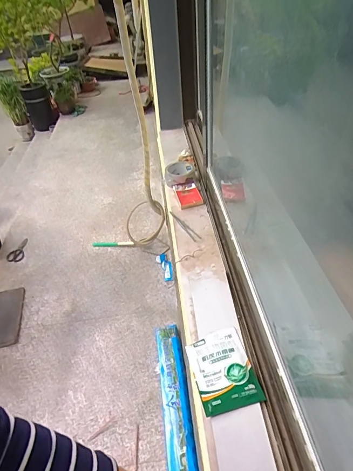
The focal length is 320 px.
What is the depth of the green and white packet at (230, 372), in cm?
55.0
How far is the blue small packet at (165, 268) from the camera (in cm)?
179.5
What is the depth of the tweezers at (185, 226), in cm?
85.5
